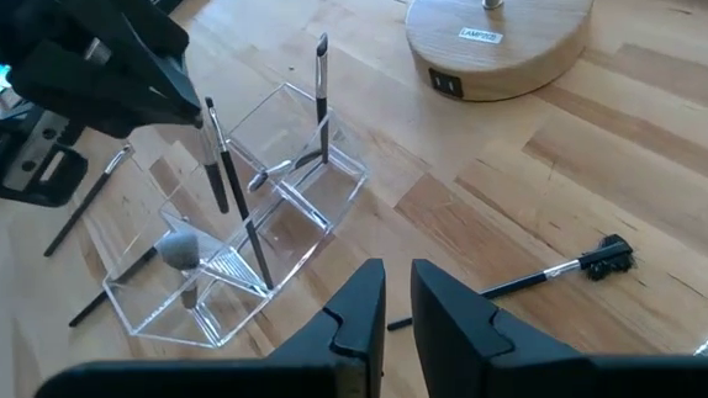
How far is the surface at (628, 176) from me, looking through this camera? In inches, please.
9.7

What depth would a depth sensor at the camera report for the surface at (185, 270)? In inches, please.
8.4

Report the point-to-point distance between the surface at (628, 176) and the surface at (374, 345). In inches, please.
9.7

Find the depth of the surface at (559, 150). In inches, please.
10.6

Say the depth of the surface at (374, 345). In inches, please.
2.8

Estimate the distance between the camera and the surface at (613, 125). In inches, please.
10.3

